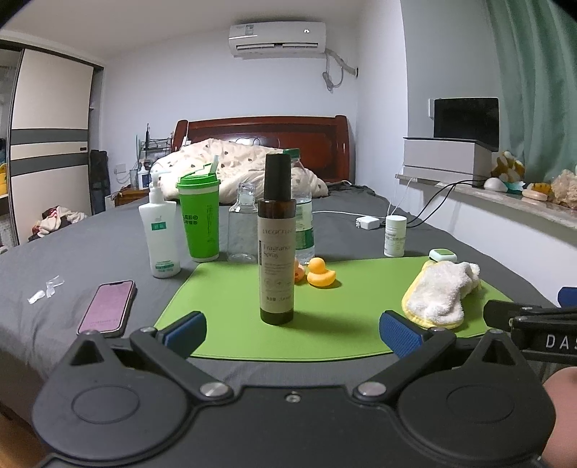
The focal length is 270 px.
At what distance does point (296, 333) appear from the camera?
31.3cm

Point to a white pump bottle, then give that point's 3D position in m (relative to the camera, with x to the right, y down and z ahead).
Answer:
(161, 234), at (-0.236, -0.024, 0.434)

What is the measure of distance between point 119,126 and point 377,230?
107.41 inches

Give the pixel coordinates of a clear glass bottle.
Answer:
[243,227]

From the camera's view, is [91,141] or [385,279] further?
[91,141]

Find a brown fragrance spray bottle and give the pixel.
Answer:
(277,248)

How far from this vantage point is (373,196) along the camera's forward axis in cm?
150.5

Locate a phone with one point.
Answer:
(108,308)

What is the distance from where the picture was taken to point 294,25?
170.1 cm

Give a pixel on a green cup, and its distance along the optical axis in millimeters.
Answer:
(200, 216), 499 millimeters

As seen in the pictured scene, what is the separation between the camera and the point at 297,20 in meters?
1.745

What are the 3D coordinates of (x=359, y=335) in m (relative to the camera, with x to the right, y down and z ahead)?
(0.079, 0.106, 0.305)

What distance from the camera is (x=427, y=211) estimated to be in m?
0.924

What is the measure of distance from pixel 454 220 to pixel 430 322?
572 millimetres

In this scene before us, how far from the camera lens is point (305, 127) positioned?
2.095 meters

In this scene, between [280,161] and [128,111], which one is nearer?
[280,161]

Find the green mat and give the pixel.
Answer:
[346, 324]

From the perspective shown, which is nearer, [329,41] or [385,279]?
[385,279]

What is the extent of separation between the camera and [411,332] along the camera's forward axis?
3.86 inches

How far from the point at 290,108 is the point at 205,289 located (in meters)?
2.132

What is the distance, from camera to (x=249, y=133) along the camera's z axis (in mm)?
2113

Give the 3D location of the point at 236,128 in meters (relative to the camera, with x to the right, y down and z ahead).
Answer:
(-0.501, -1.028, 2.100)

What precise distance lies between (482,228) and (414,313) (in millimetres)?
454
